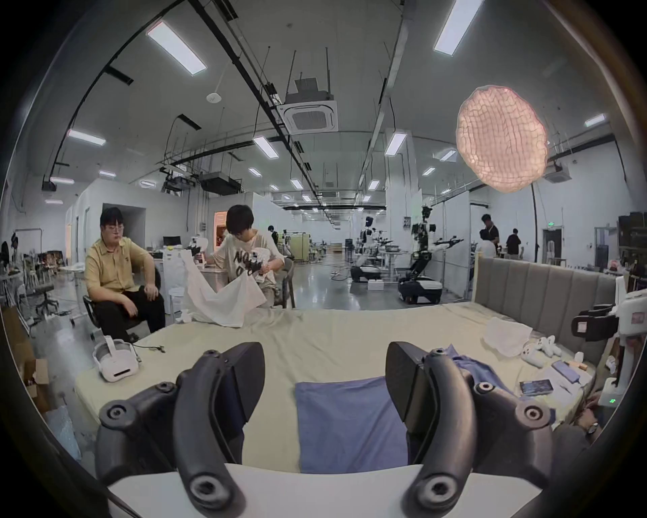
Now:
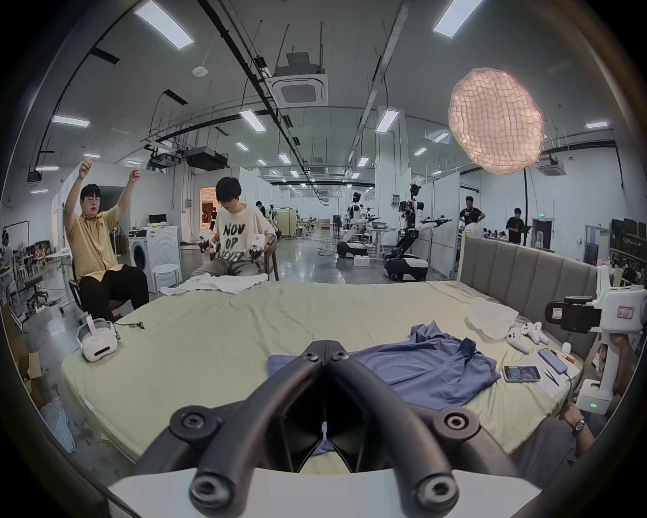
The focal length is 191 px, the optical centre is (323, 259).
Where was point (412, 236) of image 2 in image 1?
[425, 258]
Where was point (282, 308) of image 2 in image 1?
[304, 336]
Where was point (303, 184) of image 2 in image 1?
[315, 209]
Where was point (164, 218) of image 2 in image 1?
[178, 240]
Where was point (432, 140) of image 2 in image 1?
[440, 159]
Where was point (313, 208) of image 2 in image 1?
[325, 232]
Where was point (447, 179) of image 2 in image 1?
[457, 199]
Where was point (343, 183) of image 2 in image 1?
[354, 206]
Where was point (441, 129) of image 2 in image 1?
[448, 147]
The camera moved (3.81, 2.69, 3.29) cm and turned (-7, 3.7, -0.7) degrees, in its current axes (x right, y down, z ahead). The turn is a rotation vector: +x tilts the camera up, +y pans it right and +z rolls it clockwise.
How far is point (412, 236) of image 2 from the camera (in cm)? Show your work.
Match in image 1: (425, 258)
Lens distortion: too large to triangulate
Depth ≈ 277.8 cm
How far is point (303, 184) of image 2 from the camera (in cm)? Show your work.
Match in image 1: (315, 209)
Lens distortion: small
With the camera's turn undone = (315, 209) rotated by (7, -3.7, 0.7) degrees = (303, 183)
Parallax in y = 183 − 184 = -1 px, too small to triangulate
Depth ≈ 750.7 cm
